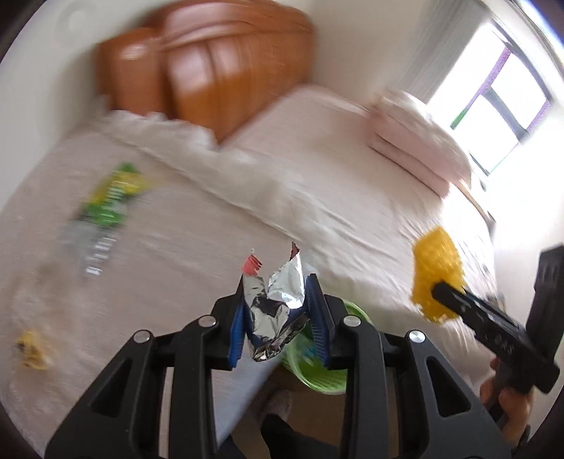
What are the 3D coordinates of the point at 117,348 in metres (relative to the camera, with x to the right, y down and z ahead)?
(-0.179, 0.132, 0.166)

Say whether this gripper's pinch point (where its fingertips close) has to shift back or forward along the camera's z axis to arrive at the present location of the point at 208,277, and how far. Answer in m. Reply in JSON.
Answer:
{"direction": "forward", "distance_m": 0.110}

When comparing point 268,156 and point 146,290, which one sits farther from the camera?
point 268,156

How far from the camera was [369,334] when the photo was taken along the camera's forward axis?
0.219 ft

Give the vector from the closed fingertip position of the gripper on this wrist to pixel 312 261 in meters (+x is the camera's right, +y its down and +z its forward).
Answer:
(0.101, 0.058, 0.512)

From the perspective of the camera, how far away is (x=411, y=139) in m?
0.916

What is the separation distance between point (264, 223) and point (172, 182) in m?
0.152

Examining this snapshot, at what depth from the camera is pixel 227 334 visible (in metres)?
0.073

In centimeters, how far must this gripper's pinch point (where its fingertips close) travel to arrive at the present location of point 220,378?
14.7

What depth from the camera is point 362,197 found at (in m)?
0.859

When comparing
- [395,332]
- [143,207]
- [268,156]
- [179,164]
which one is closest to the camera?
[143,207]

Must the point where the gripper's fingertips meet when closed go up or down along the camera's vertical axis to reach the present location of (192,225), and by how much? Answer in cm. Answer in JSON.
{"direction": "up", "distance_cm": 4.1}

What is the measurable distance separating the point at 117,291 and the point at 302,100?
1341 mm

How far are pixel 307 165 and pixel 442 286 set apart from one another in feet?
2.559

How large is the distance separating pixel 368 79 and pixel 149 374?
5.946 ft

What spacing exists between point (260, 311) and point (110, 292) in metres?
0.220

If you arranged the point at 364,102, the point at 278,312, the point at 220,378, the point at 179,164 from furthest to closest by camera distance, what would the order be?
the point at 364,102 > the point at 179,164 > the point at 220,378 > the point at 278,312

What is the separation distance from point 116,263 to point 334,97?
5.302 feet

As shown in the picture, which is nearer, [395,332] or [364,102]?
[395,332]

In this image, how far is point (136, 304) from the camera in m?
0.199

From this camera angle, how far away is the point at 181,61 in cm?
39.8

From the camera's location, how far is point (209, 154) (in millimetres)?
316

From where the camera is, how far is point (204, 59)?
1.501ft

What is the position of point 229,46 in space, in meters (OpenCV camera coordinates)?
(-0.161, -0.602, 0.512)

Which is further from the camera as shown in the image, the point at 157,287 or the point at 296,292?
the point at 157,287

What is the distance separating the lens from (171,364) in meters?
0.062

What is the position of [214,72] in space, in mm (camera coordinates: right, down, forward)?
(-196, -478, 515)
